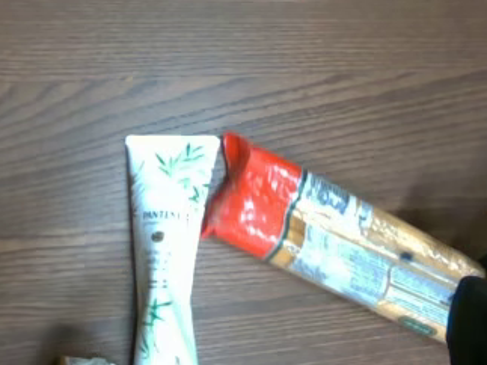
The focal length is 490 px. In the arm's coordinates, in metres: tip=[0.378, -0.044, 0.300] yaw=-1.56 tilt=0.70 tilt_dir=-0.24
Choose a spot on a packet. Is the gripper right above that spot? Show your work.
Packet: at (282, 213)
Where the gripper would land: (101, 255)
Error right in the picture: about 0.138 m
Error up in the picture: about 0.034 m
Picture right, in the arm's axes = (cos(yaw), sin(yaw)) = (cos(-1.56), sin(-1.56)) = (0.011, -1.000)
Picture up, in the arm's axes = (-sin(yaw), cos(yaw)) = (1.000, 0.011)
Move = error right * picture right + error up * picture up = 0.138 * (0.011, -1.000) + 0.034 * (1.000, 0.011) = (0.036, -0.138) m
New position = tip + move = (0.378, -0.044) + (0.036, -0.138) = (0.414, -0.182) m
Distance to move = sqrt(0.036^2 + (-0.138)^2) = 0.143 m
Lined up (within 0.02 m)? 0.143 >= 0.02, so no
